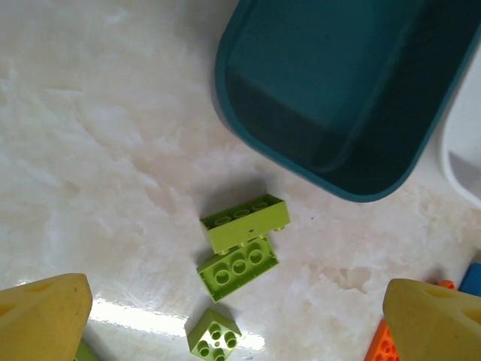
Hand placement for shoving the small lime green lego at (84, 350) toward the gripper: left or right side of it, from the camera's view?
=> left
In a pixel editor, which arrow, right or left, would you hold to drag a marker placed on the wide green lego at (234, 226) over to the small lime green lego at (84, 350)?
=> left
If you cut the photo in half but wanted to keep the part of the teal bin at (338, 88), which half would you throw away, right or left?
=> left
